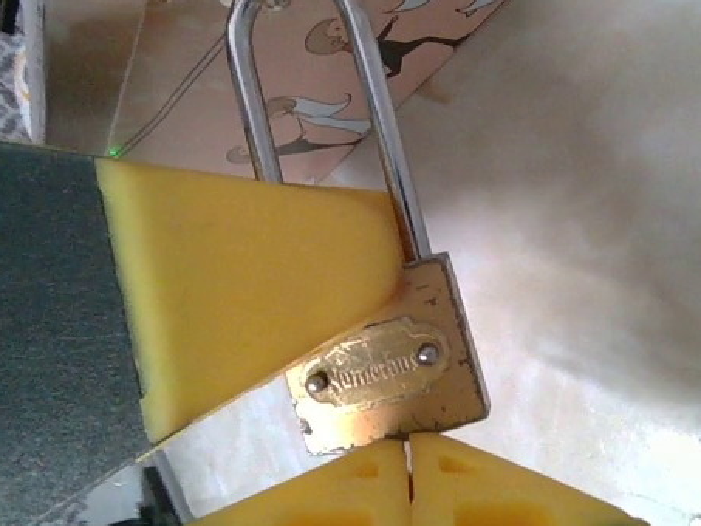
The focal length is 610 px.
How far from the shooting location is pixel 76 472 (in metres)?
0.078

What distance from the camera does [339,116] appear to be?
158 mm

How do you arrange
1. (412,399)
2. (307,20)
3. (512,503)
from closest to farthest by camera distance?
(512,503) < (412,399) < (307,20)

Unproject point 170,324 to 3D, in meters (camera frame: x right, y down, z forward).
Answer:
(-0.021, 0.007, 0.076)

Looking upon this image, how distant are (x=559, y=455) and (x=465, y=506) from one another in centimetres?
6.2

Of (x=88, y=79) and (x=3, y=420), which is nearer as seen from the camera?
(x=3, y=420)

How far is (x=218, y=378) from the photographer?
7.7 cm

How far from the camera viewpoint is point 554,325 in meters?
0.122

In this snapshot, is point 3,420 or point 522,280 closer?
point 3,420

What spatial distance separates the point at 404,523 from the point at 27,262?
0.055 metres

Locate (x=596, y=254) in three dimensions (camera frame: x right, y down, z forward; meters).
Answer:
(0.047, -0.002, 0.112)

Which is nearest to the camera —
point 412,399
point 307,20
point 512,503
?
point 512,503

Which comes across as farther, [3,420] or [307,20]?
[307,20]

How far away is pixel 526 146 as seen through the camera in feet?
0.411

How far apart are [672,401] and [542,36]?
0.242 ft

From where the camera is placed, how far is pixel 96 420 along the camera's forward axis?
7.7cm

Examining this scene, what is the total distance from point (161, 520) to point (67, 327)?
1.483 feet

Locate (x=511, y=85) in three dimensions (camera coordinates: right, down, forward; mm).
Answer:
(35, -38, 127)

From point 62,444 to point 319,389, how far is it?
35 millimetres

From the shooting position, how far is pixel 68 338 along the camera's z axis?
77 mm

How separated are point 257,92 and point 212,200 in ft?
0.094

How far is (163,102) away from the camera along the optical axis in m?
0.131

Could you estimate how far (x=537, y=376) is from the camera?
12.8cm
